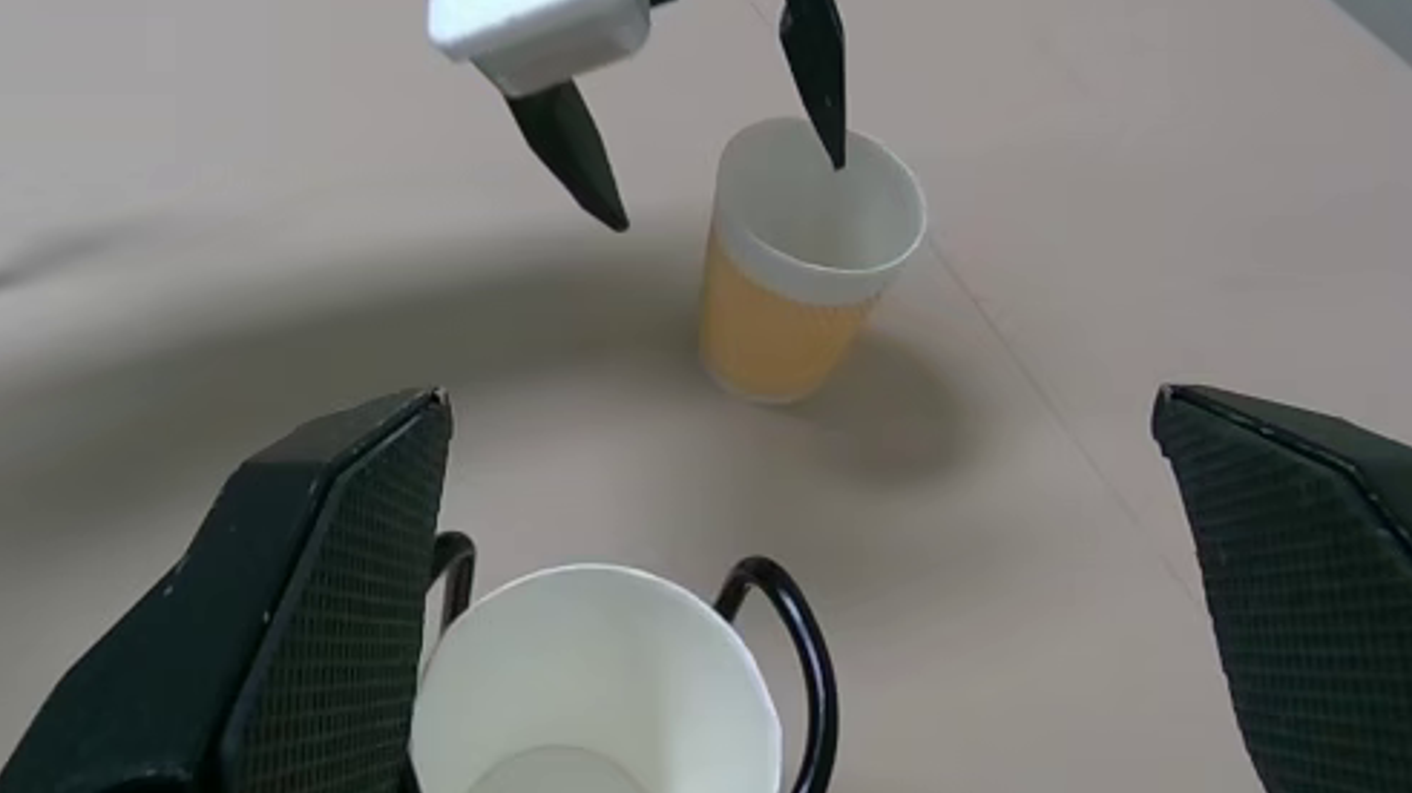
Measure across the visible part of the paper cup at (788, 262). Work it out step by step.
Real size ~ 6.2 cm
Opposite edges: (707, 251), (892, 276)
Apparent size = sqrt((892 - 707)**2 + (276 - 251)**2) = 187 px
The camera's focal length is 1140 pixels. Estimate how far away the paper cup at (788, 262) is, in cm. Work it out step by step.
Depth = focal length * real size / apparent size = 1140 * 6.2 / 187 = 37.8 cm
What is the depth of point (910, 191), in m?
0.380
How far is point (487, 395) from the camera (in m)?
0.399
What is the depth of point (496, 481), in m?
0.378
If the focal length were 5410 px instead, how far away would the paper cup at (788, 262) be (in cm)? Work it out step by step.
Depth = focal length * real size / apparent size = 5410 * 6.2 / 187 = 179.4 cm
